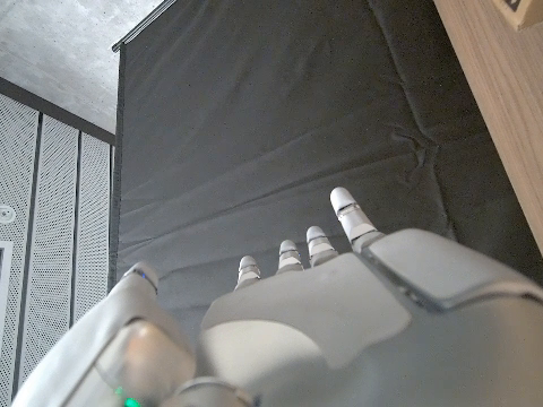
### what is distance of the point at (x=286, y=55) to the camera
58.8 centimeters

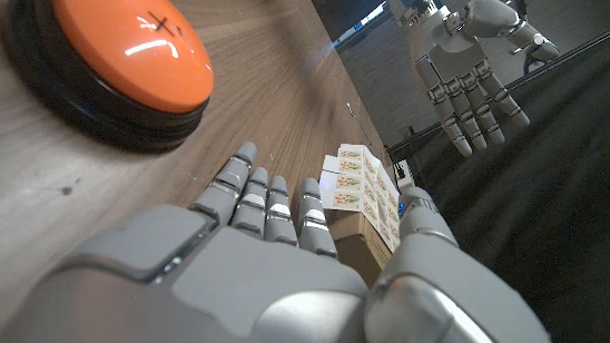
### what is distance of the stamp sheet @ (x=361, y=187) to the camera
21.1 centimeters

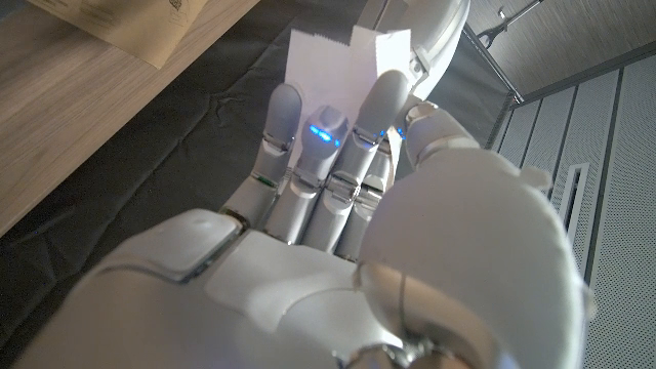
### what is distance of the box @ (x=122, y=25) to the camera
21.7 centimeters

